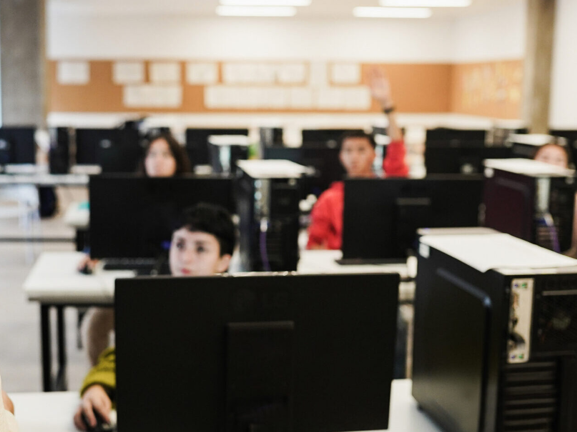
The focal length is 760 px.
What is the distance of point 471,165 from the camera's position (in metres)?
5.45

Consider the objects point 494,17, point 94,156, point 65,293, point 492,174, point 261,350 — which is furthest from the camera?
point 494,17

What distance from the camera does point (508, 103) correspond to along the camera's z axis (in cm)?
1069

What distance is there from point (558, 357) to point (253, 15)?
407 inches

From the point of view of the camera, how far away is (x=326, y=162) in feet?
17.3

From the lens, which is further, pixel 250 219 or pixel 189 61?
pixel 189 61

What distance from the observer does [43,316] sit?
2801 millimetres

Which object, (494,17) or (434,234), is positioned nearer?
(434,234)

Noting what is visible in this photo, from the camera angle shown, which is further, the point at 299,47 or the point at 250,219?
the point at 299,47

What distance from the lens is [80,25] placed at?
11.1 metres

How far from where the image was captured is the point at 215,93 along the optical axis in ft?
38.4

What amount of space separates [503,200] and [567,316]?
6.42ft

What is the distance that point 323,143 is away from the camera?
6.54 metres

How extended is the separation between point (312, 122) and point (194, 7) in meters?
2.84

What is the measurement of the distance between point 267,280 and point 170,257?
130 cm

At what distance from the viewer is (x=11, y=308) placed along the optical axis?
15.2 ft

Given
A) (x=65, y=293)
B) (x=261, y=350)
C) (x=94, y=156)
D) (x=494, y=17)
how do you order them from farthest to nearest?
(x=494, y=17), (x=94, y=156), (x=65, y=293), (x=261, y=350)

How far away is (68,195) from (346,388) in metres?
8.70

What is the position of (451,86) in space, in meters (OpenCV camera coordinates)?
(2.56, -2.07, 12.38)

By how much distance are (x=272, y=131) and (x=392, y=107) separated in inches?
80.7

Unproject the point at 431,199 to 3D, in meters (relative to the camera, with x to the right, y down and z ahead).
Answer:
(0.57, -0.07, 3.12)

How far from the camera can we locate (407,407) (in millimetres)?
1807

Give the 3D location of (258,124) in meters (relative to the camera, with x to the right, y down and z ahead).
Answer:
(-0.48, -1.45, 11.97)
